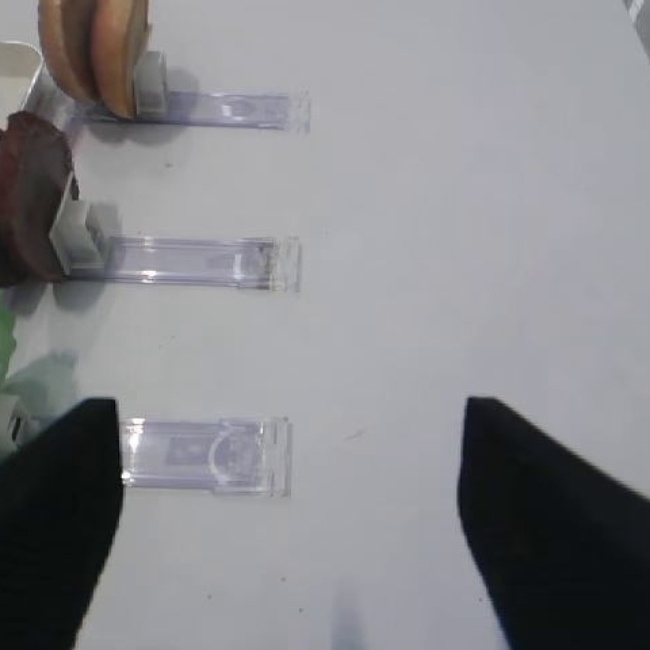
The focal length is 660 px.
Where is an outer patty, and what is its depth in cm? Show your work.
Pixel: (31, 168)
Edges: (23, 266), (37, 117)
Apparent size = sqrt((37 - 23)^2 + (266 - 117)^2) = 150 px
True size ≈ 7.9 cm
Depth = focal length * true size / apparent size = 660 * 7.9 / 150 = 34.8 cm
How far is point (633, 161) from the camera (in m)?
0.469
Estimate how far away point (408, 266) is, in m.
0.411
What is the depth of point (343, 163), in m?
0.468
